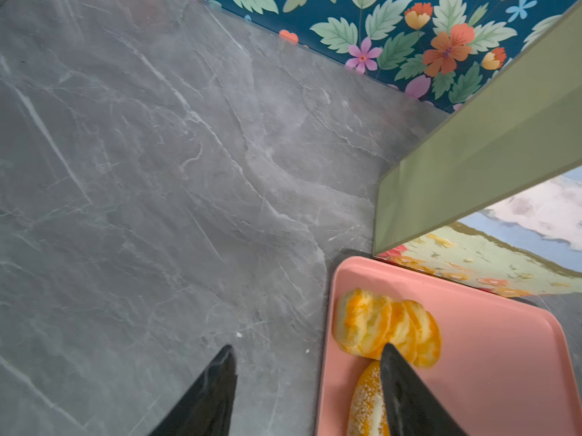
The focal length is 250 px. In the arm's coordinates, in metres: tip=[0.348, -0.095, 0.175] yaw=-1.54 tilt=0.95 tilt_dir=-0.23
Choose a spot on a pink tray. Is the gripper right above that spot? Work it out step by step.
Pink tray: pixel (501, 378)
Where the gripper would land: (246, 349)
Offset right in the picture ~ 0.322 m
Offset up in the picture ~ -0.034 m
Picture right, in the arm's axes = (cos(yaw), sin(yaw)) = (cos(-1.54), sin(-1.54)) = (0.031, -1.000)
Picture up, in the arm's axes = (-sin(yaw), cos(yaw)) = (1.000, 0.031)
Move = offset right * picture right + offset up * picture up = 0.322 * (0.031, -1.000) + (-0.034) * (1.000, 0.031) = (-0.024, -0.323) m
Goal = tip + move = (0.348, -0.095) + (-0.024, -0.323) = (0.324, -0.418) m
Distance to move = sqrt((-0.024)**2 + (-0.323)**2) = 0.324 m
Lined up (within 0.02 m)? 0.324 >= 0.02, so no
